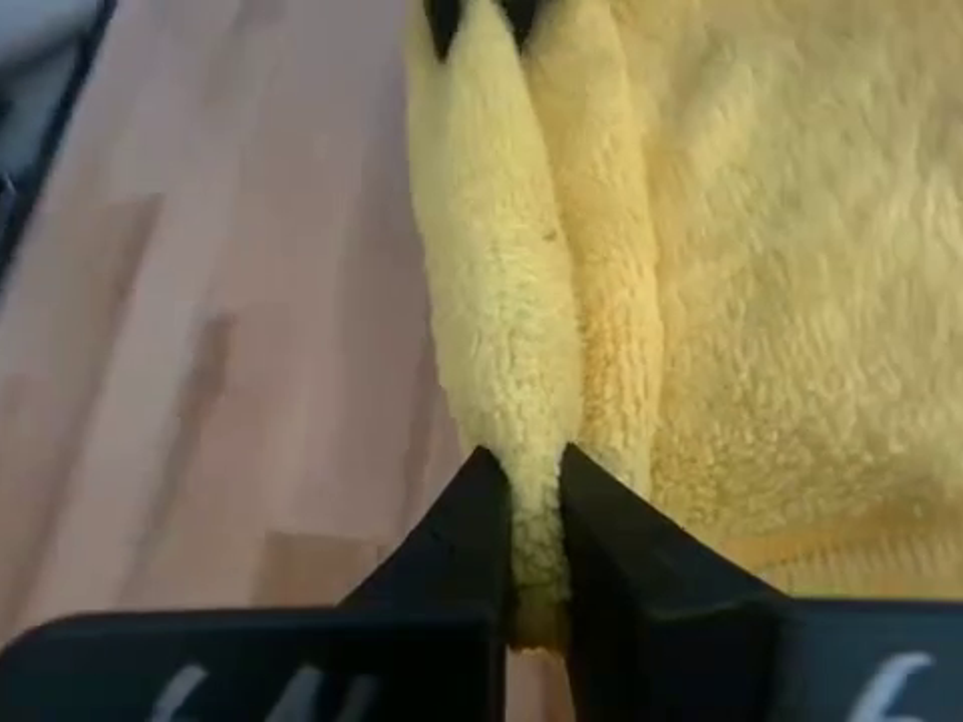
Tell me how far the end effector's fingertips are from the cloth @ (x=530, y=402). [m]
0.013 m
